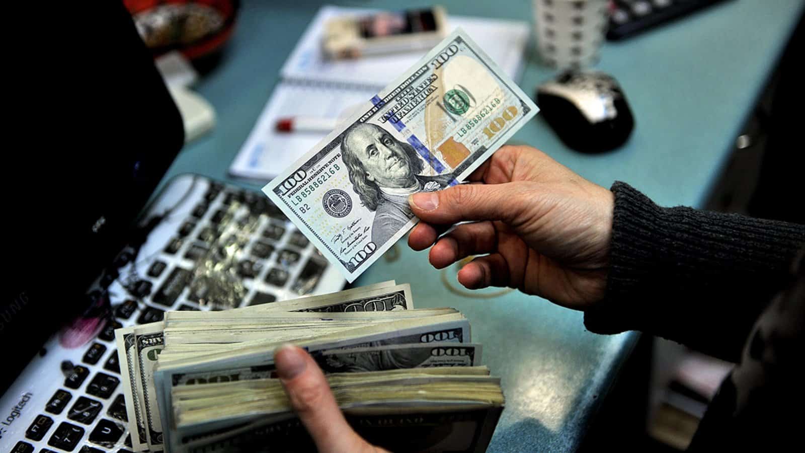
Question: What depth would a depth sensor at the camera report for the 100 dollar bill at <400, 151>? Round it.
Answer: Roughly 56 centimetres.

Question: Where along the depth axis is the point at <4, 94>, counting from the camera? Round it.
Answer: Roughly 50 centimetres.

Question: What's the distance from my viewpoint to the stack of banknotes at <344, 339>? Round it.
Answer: Roughly 46 centimetres.

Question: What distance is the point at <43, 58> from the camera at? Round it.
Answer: Roughly 52 centimetres.

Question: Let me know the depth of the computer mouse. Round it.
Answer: Roughly 65 centimetres.

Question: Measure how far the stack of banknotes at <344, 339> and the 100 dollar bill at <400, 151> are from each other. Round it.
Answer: Roughly 14 centimetres.

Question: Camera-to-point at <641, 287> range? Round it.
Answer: Roughly 52 centimetres.

